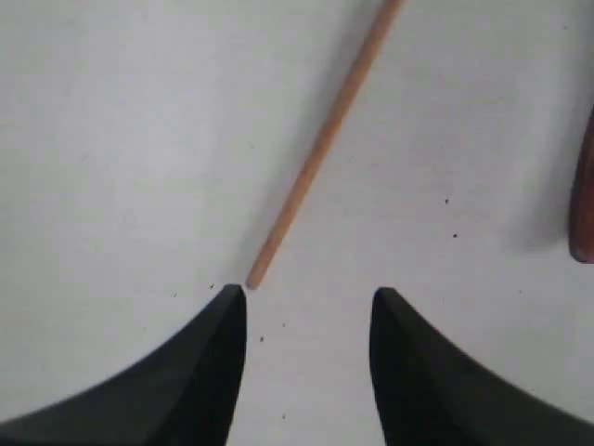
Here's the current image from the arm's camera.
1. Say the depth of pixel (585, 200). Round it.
20 cm.
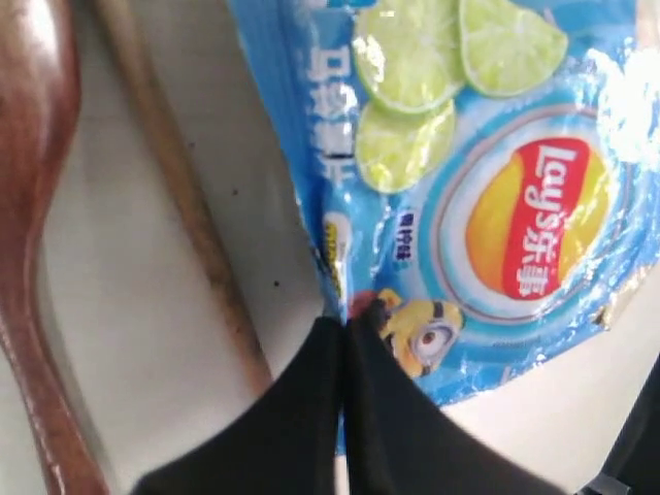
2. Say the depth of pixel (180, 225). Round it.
12 cm.
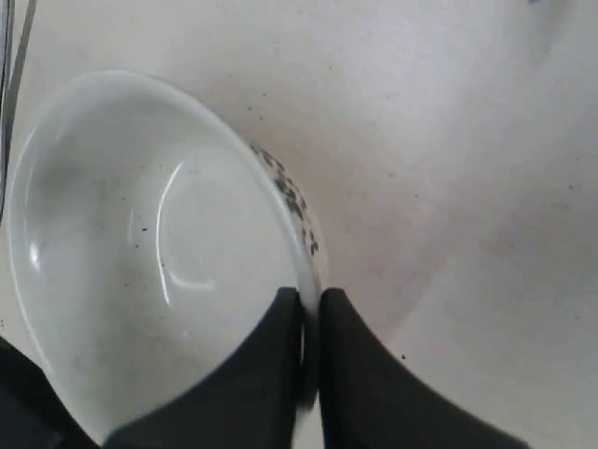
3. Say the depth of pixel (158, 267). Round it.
19 cm.
